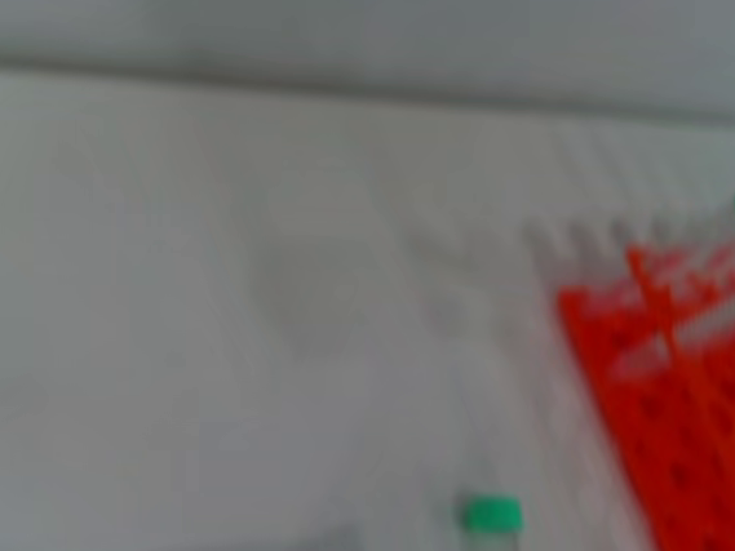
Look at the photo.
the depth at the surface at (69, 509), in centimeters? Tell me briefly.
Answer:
The surface at (69, 509) sits about 26.4 cm away.
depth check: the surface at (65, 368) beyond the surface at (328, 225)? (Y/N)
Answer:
N
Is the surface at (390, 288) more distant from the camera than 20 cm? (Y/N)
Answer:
Y
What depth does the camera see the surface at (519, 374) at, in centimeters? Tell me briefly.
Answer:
Roughly 37.6 cm from the viewpoint.
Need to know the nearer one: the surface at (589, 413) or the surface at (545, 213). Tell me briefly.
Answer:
Closer: the surface at (589, 413)
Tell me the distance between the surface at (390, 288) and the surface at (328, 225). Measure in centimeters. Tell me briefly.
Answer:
Close to 4.2 cm.
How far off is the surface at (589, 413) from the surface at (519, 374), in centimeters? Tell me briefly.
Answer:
Best guess: 4.2 cm.
